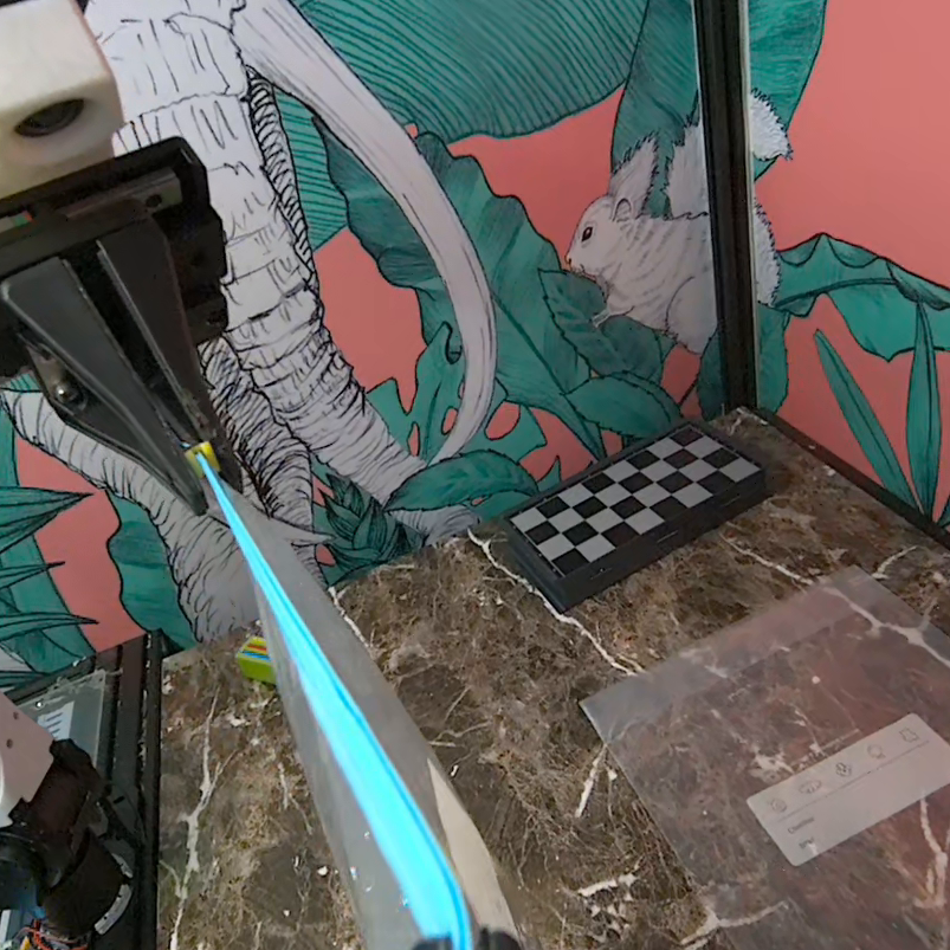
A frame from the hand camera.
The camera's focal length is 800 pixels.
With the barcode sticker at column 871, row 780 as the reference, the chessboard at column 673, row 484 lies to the left in the picture.
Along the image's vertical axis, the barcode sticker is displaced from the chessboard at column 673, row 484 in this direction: down.
